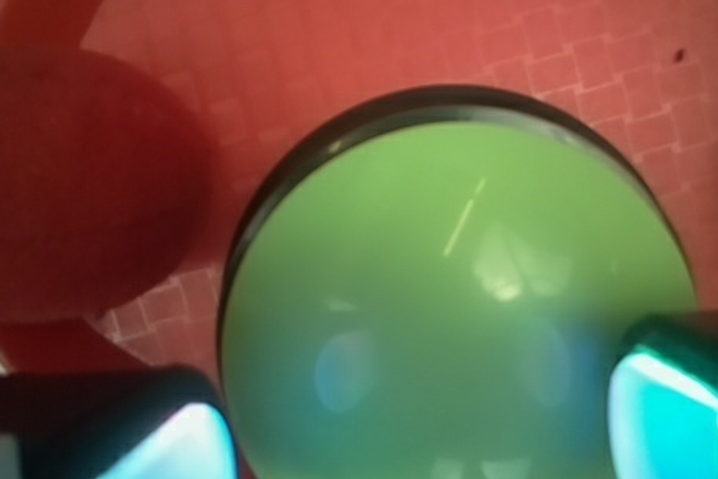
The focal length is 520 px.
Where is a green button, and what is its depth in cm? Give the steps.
Position in the image: (432, 302)
Edge pixels: (233, 284), (606, 397)
Size in the image = √((606 - 233)² + (397 - 284)²) = 390 px
Real size ≈ 5.4 cm
Depth = focal length × real size / size in the image = 520 × 5.4 / 390 = 7.2 cm
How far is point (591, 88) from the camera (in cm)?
10.2
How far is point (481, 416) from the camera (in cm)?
7.1
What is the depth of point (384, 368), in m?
0.070
